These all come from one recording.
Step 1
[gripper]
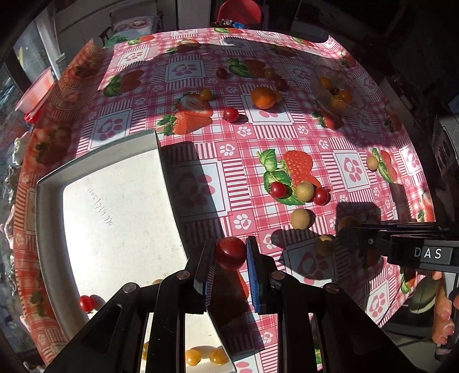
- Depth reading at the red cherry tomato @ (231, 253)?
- 0.106 metres
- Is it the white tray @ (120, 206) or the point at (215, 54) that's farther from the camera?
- the point at (215, 54)
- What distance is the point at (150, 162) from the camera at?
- 0.201 metres
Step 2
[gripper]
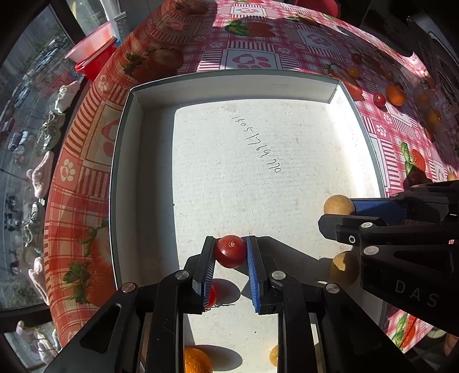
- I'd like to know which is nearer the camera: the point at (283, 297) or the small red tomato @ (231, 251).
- the point at (283, 297)
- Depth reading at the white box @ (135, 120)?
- 0.131 metres
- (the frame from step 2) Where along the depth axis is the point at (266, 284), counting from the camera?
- 0.075 metres
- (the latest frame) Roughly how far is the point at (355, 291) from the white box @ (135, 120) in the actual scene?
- 0.256 metres
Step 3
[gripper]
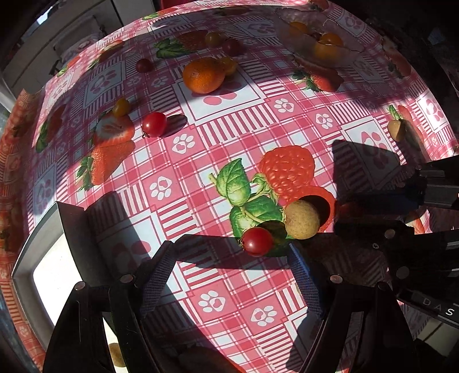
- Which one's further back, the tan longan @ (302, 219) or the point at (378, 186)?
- the point at (378, 186)
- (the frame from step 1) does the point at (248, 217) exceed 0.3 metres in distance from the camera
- no
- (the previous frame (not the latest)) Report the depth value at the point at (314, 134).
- 0.148 metres
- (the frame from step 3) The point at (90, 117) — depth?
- 0.149 metres
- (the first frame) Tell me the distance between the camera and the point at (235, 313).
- 0.167 metres
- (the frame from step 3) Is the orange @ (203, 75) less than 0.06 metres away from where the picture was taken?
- no
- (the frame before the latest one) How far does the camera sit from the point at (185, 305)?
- 0.067 metres
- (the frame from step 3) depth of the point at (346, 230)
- 0.101 metres
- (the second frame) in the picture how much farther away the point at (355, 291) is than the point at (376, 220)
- 0.044 metres
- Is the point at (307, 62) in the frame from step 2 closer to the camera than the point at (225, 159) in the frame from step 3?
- no
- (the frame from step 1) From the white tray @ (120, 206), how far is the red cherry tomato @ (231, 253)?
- 0.152 metres
